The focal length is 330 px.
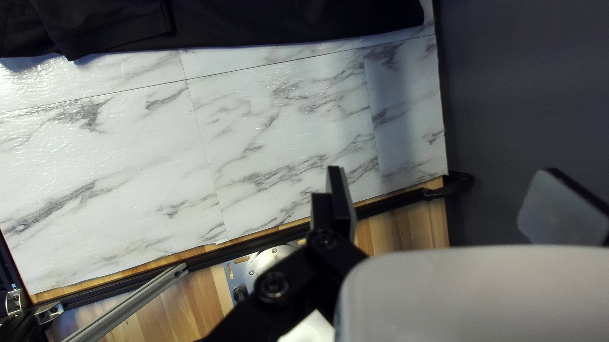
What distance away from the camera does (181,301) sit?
581 mm

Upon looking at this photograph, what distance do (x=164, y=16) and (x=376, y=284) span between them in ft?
1.73

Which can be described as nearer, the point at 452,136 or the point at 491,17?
the point at 491,17

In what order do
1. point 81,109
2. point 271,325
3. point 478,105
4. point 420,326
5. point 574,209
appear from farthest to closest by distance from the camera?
1. point 478,105
2. point 81,109
3. point 574,209
4. point 271,325
5. point 420,326

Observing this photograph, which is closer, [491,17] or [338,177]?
[338,177]

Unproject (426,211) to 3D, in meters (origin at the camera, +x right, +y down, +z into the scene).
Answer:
(0.274, 0.080, 0.696)

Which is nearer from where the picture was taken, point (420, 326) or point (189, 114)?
point (420, 326)

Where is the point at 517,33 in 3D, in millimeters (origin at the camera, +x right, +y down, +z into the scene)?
(349, -219, 523)

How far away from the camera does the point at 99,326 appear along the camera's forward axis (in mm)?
423

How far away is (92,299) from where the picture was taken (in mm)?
524

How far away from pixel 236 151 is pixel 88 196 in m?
0.23

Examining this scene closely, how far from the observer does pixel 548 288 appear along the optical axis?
69 mm

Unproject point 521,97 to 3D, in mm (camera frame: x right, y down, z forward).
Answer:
(369, -124, 543)

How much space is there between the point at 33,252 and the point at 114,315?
17.8 centimetres

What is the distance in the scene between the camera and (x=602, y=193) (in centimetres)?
47.3

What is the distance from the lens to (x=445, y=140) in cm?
67.7

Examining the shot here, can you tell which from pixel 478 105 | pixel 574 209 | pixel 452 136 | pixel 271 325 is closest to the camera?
pixel 271 325

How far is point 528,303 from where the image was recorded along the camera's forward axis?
66 millimetres

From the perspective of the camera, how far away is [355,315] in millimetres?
68

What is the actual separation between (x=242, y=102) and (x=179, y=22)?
0.15 meters

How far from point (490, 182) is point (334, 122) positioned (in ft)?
1.08

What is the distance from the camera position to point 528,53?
1.692ft

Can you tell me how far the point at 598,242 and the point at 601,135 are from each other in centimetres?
47.7
